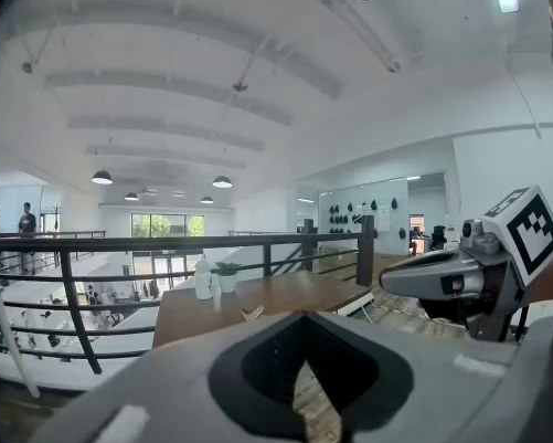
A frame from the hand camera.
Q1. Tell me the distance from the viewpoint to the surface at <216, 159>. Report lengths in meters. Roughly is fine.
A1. 5.1 m

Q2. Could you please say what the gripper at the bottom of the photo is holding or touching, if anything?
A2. The gripper doesn't appear to be holding anything.

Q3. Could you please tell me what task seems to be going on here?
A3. Possibly handling items on a table

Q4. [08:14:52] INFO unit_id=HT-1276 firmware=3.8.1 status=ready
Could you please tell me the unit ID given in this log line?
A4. The unit ID in the log line is HT-1276.

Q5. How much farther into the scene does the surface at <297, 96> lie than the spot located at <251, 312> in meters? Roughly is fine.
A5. 2.2 m

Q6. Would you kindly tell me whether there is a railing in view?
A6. Yes, there is.

